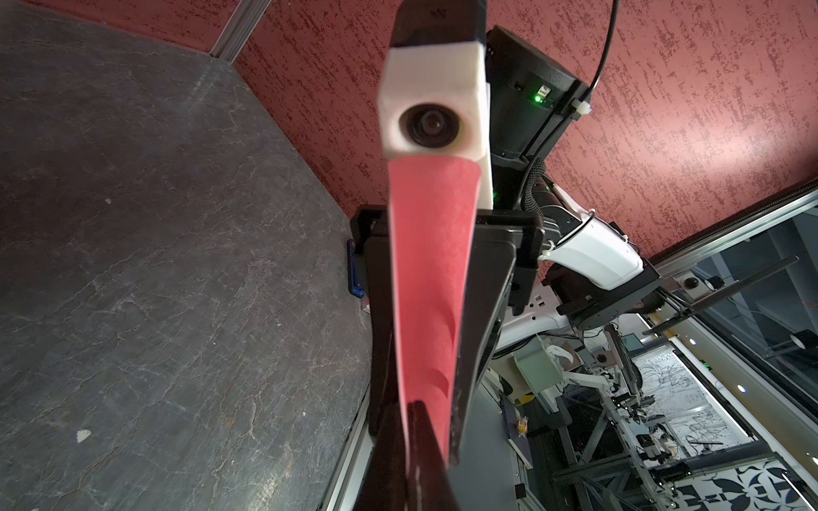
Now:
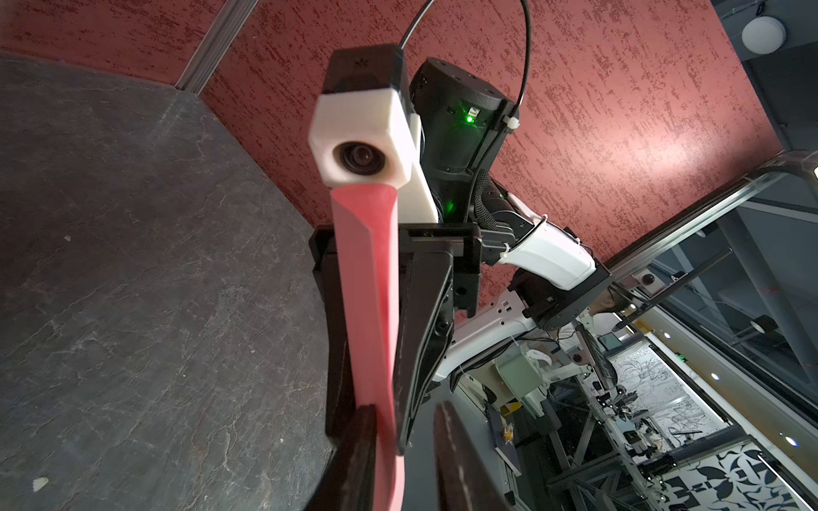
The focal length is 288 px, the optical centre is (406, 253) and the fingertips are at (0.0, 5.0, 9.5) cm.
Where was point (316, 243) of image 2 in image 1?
[358, 223]
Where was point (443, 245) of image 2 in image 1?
[504, 234]
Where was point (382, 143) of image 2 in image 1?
[465, 107]
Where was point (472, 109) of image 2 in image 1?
[542, 88]
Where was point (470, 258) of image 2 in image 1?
[527, 251]
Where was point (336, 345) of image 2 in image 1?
[382, 334]
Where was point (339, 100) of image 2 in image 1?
[414, 55]
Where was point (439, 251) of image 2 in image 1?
[499, 241]
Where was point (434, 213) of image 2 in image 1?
[489, 200]
